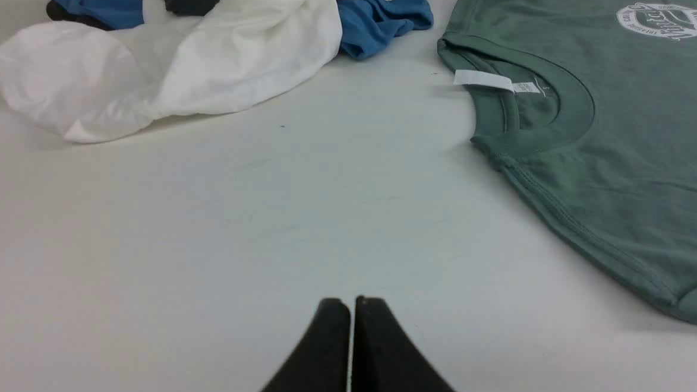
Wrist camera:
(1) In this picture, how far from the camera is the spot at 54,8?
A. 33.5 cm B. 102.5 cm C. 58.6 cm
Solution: C
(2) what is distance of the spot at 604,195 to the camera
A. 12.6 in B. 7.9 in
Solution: A
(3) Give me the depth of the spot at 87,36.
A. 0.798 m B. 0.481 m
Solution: B
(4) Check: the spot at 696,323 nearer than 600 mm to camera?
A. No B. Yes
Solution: B
